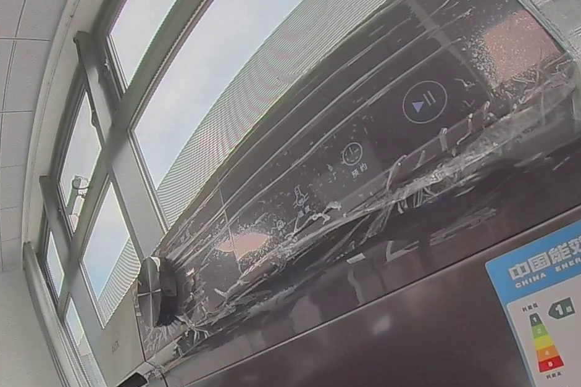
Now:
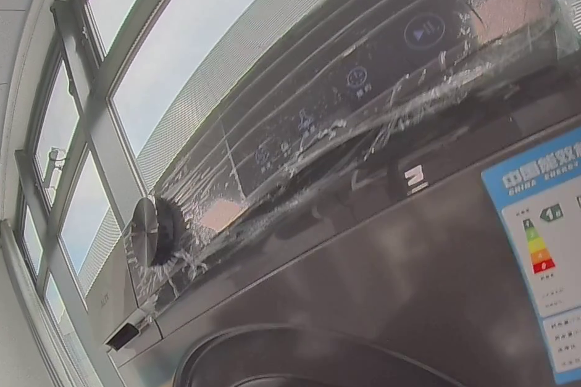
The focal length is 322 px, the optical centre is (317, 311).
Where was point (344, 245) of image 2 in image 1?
[341, 330]
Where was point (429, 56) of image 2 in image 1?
[429, 133]
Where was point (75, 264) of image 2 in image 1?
[95, 290]
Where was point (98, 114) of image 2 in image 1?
[119, 146]
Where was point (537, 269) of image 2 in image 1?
[543, 367]
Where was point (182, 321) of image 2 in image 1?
[187, 379]
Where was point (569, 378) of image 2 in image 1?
out of view
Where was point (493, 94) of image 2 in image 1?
[500, 177]
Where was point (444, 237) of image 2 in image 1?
[445, 330]
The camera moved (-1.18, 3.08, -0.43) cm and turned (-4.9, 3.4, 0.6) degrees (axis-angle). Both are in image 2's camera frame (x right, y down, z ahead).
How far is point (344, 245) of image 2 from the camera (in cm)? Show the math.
Match in image 1: (341, 330)
Lens distortion: small
With the camera's turn undone = (341, 330) rotated by (4.9, -3.4, -0.6) degrees = (322, 302)
Shift in y = 302 - 245 = 57 px
Pixels from centre = 302 - 311 = -9 px
Depth = (focal length · move down - pixels from centre · move ahead) / shift = (322 · 3.08 - (-9) · (-0.43)) / 57 = (991.76 - 3.87) / 57 = 987.89 / 57 = 17.3 cm
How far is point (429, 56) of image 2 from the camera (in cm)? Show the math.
Match in image 1: (429, 133)
Lens distortion: too large to triangulate
Estimated depth ≈ 11.0 cm
